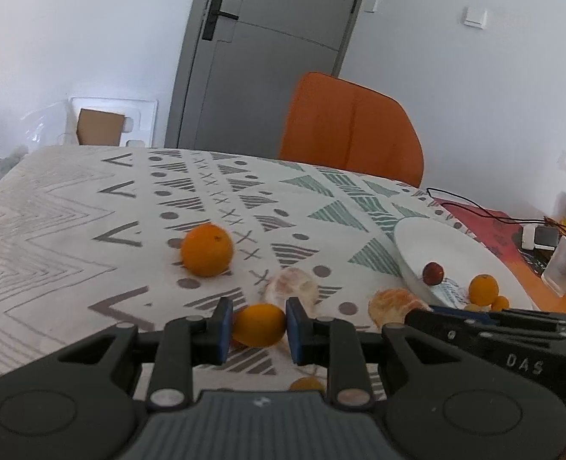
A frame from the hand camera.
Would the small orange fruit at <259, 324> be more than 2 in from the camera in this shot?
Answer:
yep
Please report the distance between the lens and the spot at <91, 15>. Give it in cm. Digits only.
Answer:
102.9
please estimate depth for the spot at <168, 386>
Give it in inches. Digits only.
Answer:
2.4
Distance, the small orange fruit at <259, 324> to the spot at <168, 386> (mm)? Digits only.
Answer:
73
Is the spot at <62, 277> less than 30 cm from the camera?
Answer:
yep
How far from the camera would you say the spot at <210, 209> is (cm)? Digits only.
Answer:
32.4
